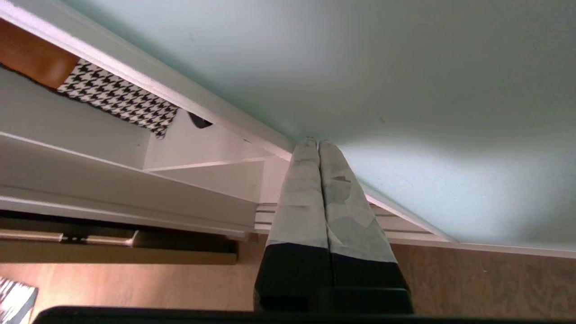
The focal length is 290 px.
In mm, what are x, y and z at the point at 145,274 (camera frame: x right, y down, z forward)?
(-689, 541, 1391)

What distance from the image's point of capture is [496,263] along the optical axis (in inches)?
27.40

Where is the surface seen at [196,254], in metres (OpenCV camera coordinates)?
(-0.302, 0.302, 0.952)

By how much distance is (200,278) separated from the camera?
119.1cm

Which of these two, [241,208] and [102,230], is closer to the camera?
[102,230]

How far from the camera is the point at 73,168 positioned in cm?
59.3

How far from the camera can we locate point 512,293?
0.664 metres

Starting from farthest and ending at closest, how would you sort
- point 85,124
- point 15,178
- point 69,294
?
point 69,294
point 85,124
point 15,178

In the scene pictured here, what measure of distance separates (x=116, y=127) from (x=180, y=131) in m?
0.142

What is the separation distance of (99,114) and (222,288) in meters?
0.789

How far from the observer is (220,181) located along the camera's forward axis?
0.893m

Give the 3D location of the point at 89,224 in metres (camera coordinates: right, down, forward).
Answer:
(-0.512, 0.161, 0.745)

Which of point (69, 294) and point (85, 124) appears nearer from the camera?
point (85, 124)

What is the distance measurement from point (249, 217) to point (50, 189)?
1.875 ft

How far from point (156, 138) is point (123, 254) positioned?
0.337 metres

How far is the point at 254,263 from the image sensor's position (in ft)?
3.533

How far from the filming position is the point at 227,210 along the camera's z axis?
3.057ft

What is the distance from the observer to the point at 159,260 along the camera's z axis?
33.33 inches

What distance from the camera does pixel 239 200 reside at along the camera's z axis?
38.15 inches

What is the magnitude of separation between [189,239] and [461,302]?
82.0 cm

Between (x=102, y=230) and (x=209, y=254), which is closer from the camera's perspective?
(x=102, y=230)

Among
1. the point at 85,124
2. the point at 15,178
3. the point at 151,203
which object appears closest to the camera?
the point at 15,178

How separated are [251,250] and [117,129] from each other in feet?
2.150
